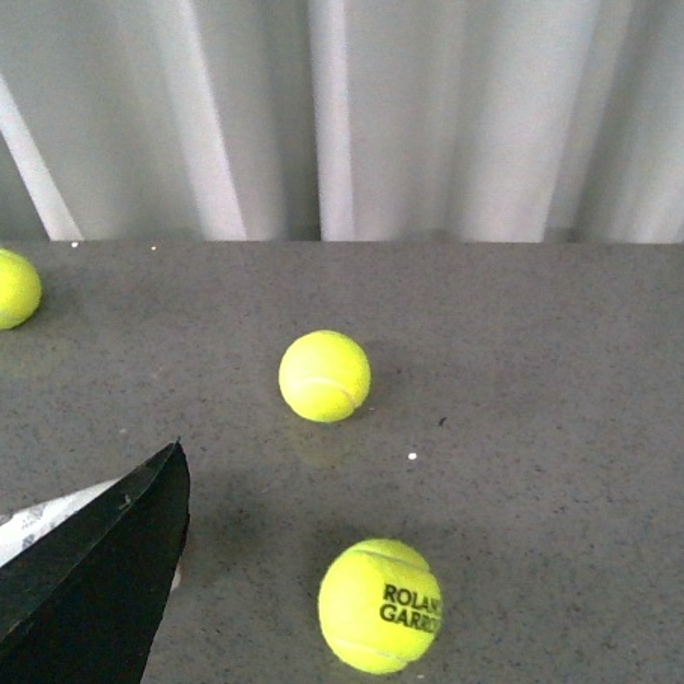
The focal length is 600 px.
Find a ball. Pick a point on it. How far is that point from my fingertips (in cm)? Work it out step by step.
Where the fingertips would meet: at (429, 464), depth ~ 10.0 cm
Ball: at (378, 600), depth ~ 30.4 cm
Forward = object depth - fingertip depth = 30.4 - 10.0 = 20.4 cm
Right of the fingertips ~ -0.9 cm
Down from the fingertips ~ 11.5 cm
Distance = sqrt(forward**2 + right**2 + down**2) = sqrt(20.4**2 + (-0.9)**2 + 11.5**2) = 23.4 cm
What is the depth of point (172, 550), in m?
0.092
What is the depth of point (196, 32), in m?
0.455
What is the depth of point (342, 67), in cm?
48.6
